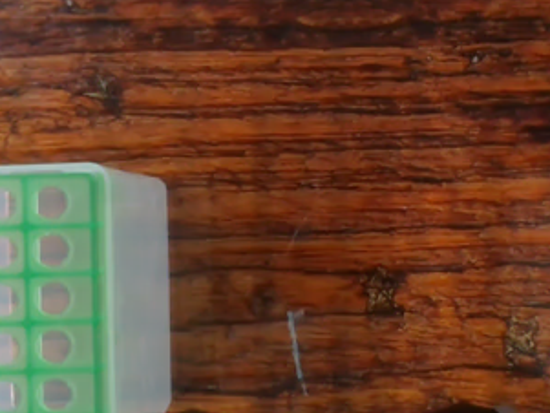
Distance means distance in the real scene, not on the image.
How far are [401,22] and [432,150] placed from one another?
68 millimetres

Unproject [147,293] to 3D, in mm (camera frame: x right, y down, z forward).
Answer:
(-56, 38, 372)

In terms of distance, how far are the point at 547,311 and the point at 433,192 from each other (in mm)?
85

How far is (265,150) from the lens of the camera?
1.402 ft

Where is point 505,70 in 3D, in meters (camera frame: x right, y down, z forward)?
(0.119, -0.070, 0.418)

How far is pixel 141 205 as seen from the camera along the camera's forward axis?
364 millimetres

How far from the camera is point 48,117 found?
0.434m

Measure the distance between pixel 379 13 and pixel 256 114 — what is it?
0.082m

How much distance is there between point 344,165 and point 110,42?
136 mm

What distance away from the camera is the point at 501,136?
1.374 ft

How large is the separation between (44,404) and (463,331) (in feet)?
0.709

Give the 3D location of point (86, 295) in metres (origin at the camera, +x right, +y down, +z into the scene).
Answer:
(-0.066, 0.031, 0.299)

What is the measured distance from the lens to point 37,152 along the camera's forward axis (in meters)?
0.435

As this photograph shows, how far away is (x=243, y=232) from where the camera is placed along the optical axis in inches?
16.90

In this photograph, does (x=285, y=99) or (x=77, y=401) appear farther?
(x=285, y=99)

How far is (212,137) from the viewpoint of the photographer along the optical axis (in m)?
0.429

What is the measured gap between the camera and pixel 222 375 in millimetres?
432

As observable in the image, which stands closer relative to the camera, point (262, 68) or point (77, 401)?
point (77, 401)

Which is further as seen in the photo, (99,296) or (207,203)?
(207,203)

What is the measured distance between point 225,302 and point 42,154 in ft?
0.395

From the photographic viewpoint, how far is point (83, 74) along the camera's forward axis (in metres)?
0.432
